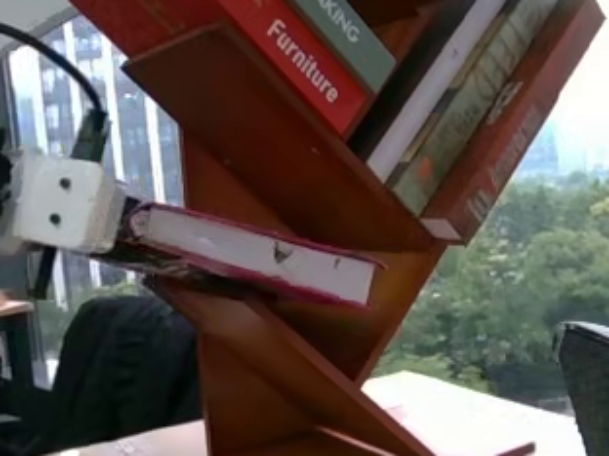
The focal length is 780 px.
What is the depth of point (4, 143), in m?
0.453
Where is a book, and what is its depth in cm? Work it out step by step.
Pixel: (455, 215)
Endpoints: (495, 104), (537, 132)
Size in pixels = sqrt((537 - 495)**2 + (132 - 104)**2) = 50 px
True size ~ 3.4 cm
Distance from the camera = focal length * true size / size in pixels = 780 * 3.4 / 50 = 53.0 cm
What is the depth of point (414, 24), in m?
0.536
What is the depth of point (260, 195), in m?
0.657
